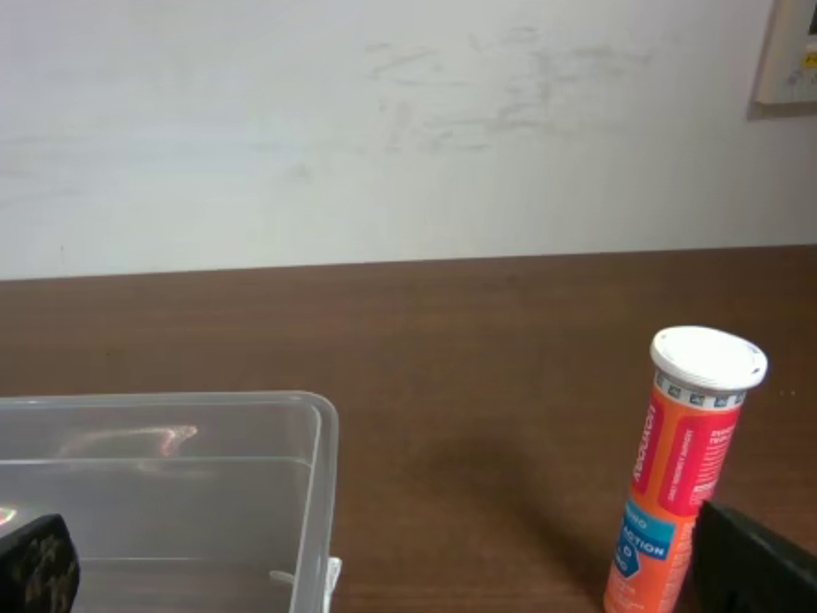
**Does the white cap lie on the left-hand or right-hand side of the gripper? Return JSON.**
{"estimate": "right"}

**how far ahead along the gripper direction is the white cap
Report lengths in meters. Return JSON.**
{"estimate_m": 0.099}

